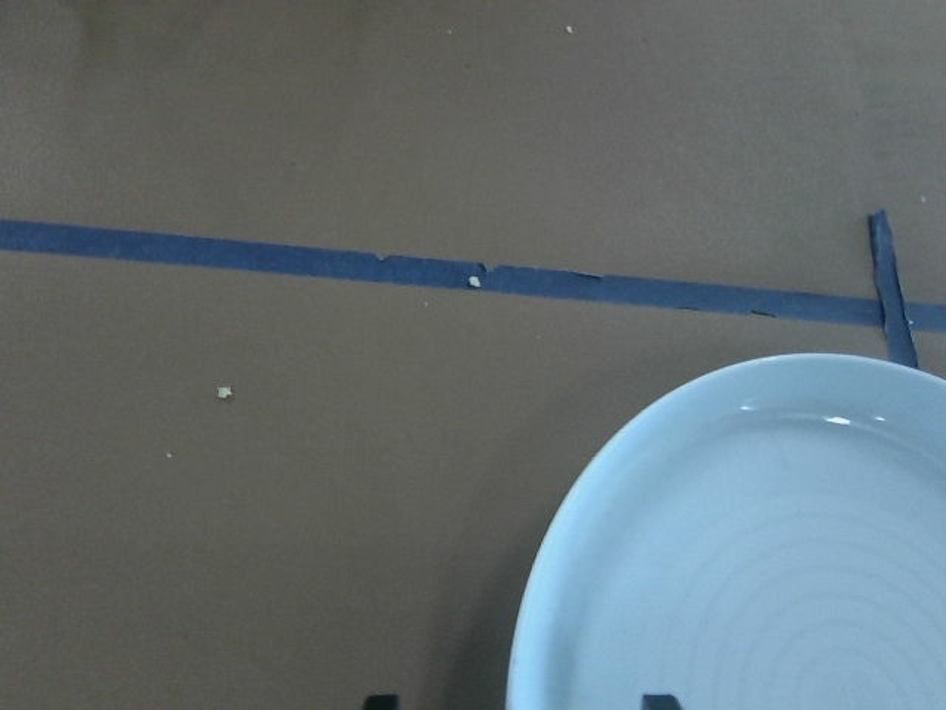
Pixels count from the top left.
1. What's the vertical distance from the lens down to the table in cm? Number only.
18.5
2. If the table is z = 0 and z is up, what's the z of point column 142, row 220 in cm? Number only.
0.0
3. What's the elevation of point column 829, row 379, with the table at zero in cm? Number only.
1.9
